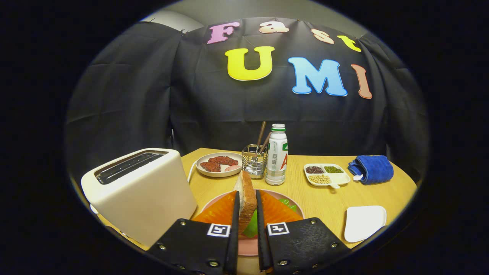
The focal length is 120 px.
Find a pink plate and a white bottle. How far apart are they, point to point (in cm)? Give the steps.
Pink plate: at (293, 206), depth ~ 19.5 cm
White bottle: at (276, 154), depth ~ 32.0 cm
Difference in the image plane ~ 10.6 cm
Depth difference = 32.0 - 19.5 = 12.5 cm
Distance = sqrt(difference in the image plane**2 + depth difference**2) = sqrt(10.6**2 + 12.5**2) = 16.4 cm
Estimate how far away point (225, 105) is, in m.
0.686
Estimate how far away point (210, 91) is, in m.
0.681
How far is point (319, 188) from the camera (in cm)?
28.7
